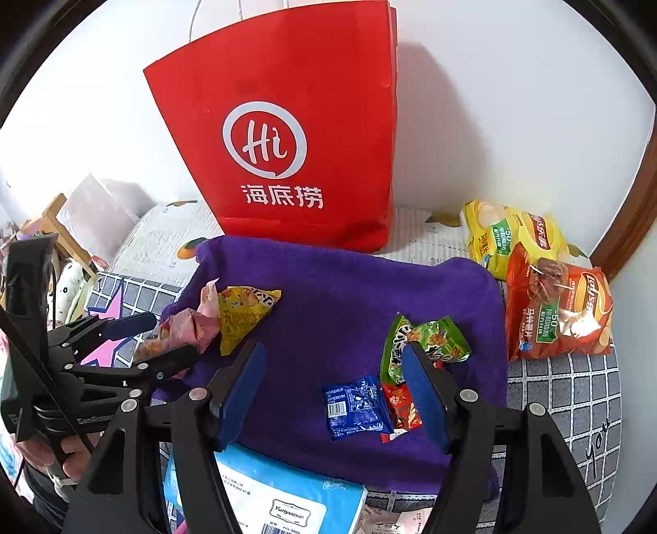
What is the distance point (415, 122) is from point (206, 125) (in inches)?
9.31

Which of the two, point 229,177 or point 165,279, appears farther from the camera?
point 165,279

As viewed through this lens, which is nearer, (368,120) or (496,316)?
(368,120)

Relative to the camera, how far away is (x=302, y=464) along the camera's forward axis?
0.158 metres

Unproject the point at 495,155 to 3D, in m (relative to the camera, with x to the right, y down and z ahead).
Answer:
(0.217, -0.166, 0.257)

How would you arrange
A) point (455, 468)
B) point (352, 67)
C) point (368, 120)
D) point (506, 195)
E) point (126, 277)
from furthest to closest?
point (126, 277), point (506, 195), point (368, 120), point (352, 67), point (455, 468)

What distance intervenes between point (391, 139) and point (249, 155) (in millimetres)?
130

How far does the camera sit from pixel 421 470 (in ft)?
0.521

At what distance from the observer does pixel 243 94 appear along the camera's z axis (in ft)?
0.508

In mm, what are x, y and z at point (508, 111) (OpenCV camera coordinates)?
(215, -206, 200)

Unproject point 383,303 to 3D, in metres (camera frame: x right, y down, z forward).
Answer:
(0.052, 0.024, 0.258)

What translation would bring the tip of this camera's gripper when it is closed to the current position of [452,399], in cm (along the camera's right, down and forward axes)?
(3.9, 0.3, -5.9)

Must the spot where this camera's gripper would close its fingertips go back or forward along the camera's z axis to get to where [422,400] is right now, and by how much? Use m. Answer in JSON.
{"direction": "back", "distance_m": 0.046}

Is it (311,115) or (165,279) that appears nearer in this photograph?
(311,115)

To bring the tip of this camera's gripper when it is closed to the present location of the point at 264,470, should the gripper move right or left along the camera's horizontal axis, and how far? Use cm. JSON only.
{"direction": "left", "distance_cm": 4.9}

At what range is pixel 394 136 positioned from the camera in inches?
7.20

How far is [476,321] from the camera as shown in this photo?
0.212 m

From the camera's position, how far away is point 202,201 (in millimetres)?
418

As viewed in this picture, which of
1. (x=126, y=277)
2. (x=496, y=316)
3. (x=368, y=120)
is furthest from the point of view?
(x=126, y=277)

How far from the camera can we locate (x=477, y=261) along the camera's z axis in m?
0.259

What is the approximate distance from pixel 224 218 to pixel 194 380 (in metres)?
0.204

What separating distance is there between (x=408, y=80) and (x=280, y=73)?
16.4 cm

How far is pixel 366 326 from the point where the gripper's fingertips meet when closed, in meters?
0.124

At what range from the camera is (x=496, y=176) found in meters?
0.281

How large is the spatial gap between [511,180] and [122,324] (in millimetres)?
496

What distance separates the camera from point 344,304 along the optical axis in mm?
264

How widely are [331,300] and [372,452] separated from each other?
0.158m
